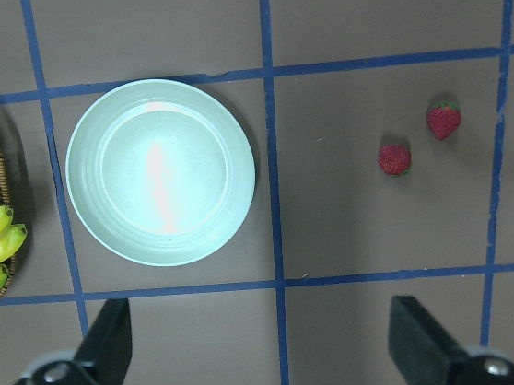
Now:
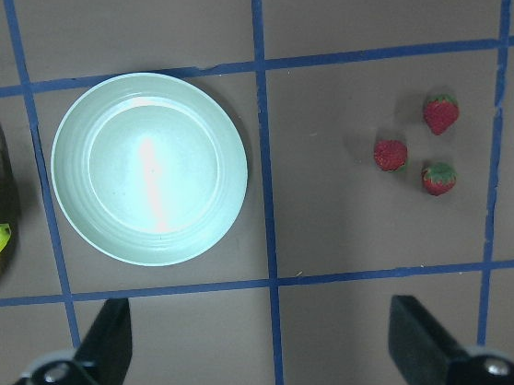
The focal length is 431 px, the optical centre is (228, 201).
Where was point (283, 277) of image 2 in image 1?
[289, 279]
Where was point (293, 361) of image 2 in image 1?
[298, 361]
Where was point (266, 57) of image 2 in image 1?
[274, 64]
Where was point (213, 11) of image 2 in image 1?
[223, 20]
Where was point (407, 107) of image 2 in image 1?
[411, 113]
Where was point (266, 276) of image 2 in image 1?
[273, 277]
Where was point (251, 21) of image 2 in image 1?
[259, 30]
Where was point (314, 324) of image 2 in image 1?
[319, 325]
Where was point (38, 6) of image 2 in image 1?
[55, 16]
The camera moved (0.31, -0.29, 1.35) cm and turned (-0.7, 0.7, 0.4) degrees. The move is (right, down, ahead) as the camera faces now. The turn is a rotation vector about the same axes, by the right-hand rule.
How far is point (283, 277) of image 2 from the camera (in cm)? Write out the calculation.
Same point in image 1: (289, 279)
Lens distortion: small
With the camera's turn undone = (289, 279) rotated by (0.7, -0.7, -0.4) degrees = (284, 273)
Disparity in y = 273 - 277 = -4 px, too small to triangulate
Depth ~ 48.7 cm
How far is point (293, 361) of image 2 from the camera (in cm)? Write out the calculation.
Same point in image 1: (298, 361)
Lens distortion: small
With the camera's turn undone = (298, 361) rotated by (0.7, -0.7, -0.4) degrees = (293, 354)
Disparity in y = 354 - 361 = -7 px, too small to triangulate
Depth ~ 51.6 cm
